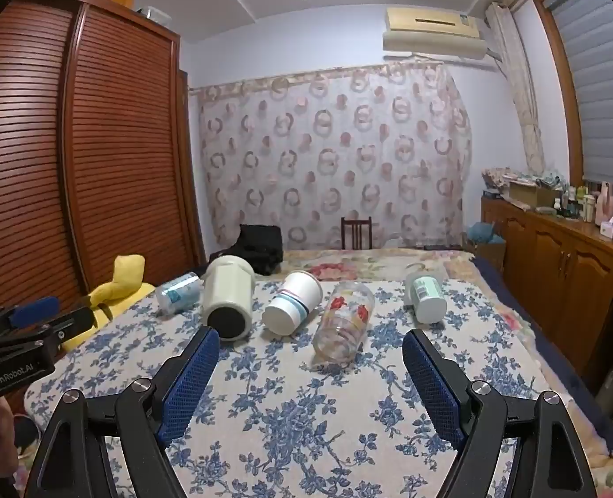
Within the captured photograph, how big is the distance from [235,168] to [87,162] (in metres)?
1.54

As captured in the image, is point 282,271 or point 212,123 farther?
point 212,123

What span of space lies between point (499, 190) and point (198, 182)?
248.6cm

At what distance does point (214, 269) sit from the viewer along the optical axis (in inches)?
16.24

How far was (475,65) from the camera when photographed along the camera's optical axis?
5.187 feet

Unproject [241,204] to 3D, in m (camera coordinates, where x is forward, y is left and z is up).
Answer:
(2.280, 0.555, 0.385)

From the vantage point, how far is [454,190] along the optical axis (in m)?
1.90

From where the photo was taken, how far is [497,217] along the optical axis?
1.65 metres

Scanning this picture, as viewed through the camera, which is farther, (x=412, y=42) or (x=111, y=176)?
(x=412, y=42)

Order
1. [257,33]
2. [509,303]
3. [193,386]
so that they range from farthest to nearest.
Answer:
[257,33] → [509,303] → [193,386]

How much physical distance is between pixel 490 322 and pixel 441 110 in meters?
2.03

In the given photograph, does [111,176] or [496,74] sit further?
[496,74]

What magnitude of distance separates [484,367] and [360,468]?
0.611ft

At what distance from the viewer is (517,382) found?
20.6 cm

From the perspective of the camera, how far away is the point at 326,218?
7.206 feet

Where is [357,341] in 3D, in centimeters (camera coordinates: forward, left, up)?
(28.9, -5.6, -10.3)

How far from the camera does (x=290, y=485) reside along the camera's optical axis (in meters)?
0.15

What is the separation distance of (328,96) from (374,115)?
0.40 metres

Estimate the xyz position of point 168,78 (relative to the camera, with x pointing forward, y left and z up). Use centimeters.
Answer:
(111.4, 73.9, 91.7)

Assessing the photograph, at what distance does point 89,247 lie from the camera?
750mm

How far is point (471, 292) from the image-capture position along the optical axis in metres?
0.42

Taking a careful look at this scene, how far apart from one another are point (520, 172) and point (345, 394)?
2.37 metres

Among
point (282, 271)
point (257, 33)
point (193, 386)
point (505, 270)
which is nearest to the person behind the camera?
point (193, 386)
